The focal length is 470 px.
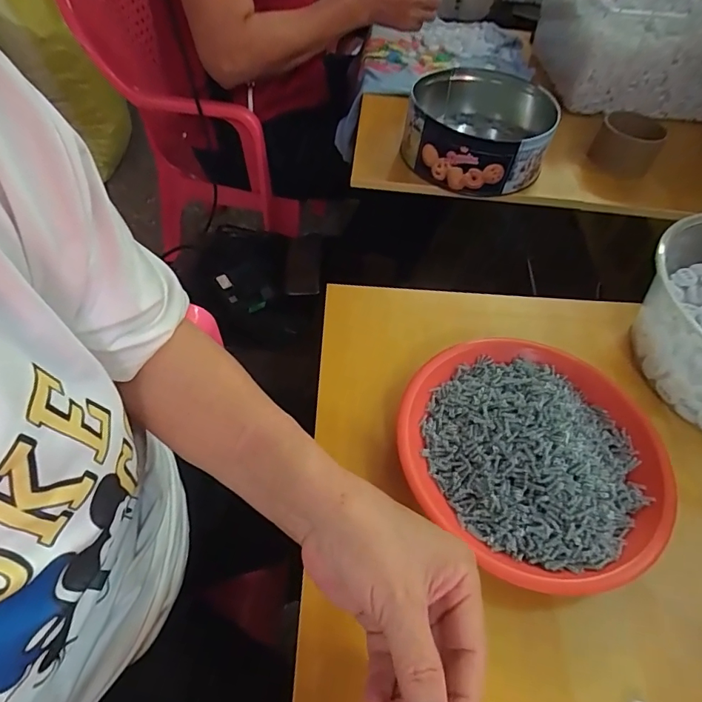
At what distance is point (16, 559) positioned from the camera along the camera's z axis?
0.216 m

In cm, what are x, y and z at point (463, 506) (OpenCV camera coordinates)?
(7.7, 10.7, 32.4)

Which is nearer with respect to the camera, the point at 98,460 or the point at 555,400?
the point at 98,460

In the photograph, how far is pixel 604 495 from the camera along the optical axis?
32.2 cm

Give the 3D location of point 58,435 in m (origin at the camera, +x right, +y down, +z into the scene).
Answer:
(-0.138, 0.040, 0.223)

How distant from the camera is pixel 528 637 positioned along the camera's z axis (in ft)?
0.962

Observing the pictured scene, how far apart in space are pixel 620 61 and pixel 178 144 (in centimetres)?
82.6

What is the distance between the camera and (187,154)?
101.4 cm

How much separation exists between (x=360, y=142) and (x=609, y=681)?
697 millimetres

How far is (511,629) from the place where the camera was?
29.5 centimetres

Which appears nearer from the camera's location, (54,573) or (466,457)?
(54,573)

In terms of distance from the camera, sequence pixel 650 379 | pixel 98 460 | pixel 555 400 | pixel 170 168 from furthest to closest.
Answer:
pixel 170 168
pixel 650 379
pixel 555 400
pixel 98 460

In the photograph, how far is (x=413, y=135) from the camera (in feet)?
1.996

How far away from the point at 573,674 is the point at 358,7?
87.2 cm

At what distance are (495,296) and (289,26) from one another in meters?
0.559

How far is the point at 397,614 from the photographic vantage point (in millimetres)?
214

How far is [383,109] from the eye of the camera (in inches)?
30.12

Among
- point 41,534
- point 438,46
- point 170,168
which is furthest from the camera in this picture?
point 170,168

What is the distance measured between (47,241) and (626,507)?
0.389 m

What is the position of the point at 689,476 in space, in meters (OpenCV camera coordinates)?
(0.262, 0.097, 0.366)

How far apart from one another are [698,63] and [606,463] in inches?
28.22

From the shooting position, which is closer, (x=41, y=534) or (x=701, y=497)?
(x=41, y=534)

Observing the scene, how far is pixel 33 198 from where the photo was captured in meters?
0.213
